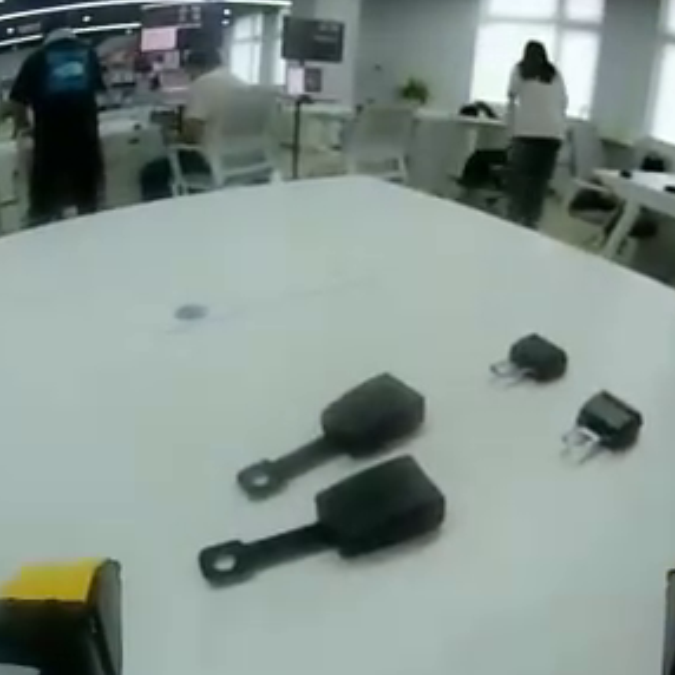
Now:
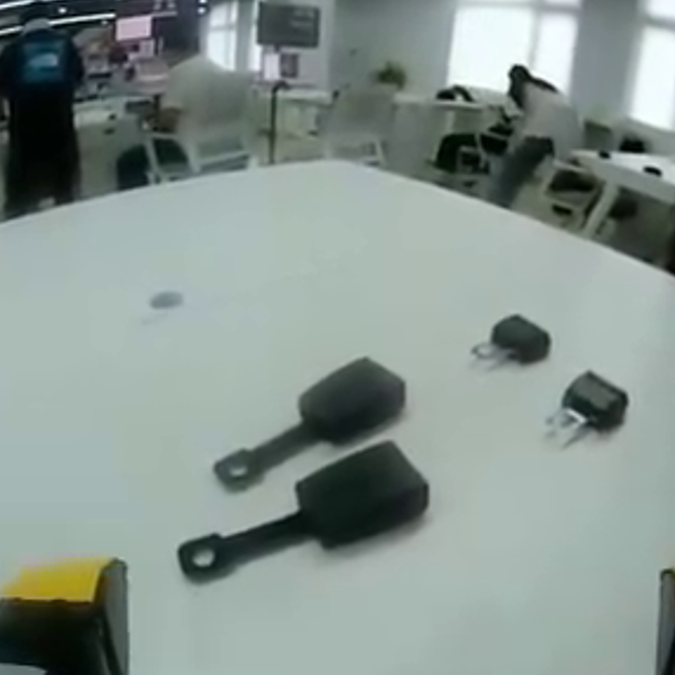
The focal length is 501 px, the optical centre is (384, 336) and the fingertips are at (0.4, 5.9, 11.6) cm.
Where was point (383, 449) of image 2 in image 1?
[401, 463]
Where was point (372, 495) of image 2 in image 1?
[390, 507]
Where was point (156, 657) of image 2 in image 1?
[171, 658]
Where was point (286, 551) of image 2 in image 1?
[305, 558]
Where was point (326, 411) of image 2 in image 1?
[347, 425]
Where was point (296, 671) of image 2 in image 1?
[310, 673]
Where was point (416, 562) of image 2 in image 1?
[432, 573]
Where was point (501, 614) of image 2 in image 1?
[512, 624]
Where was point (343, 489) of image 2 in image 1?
[362, 501]
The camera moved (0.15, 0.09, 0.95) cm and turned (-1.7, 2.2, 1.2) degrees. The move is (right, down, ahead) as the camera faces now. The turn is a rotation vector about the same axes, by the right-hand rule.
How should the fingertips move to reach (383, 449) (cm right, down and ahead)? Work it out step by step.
Same point in image 1: (401, 463)
Lens distortion: small
Without the rotation = (401, 463) rotated by (1.7, -2.2, -1.2) degrees = (384, 447)
Shift in y = 447 − 449 = -2 px, too small to triangulate
Estimated depth ≈ 32.0 cm
Right of the camera ≈ -0.1 cm
Down from the camera ≈ 7.4 cm
From the fingertips = (right, down, depth) − fingertips = (-0.1, 7.4, 32.0) − (0.4, 5.9, 11.6) = (-0.5, 1.5, 20.4) cm
Between the fingers? no
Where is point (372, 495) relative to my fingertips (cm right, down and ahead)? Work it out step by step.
Same point in image 1: (390, 507)
Lens distortion: small
Without the rotation = (390, 507) rotated by (1.7, -2.2, -1.2) degrees = (374, 491)
Shift in y = 491 − 495 = -4 px, too small to triangulate
Estimated depth ≈ 28.8 cm
Right of the camera ≈ -0.7 cm
Down from the camera ≈ 9.5 cm
From the fingertips = (right, down, depth) − fingertips = (-0.7, 9.5, 28.8) − (0.4, 5.9, 11.6) = (-1.1, 3.6, 17.2) cm
Between the fingers? no
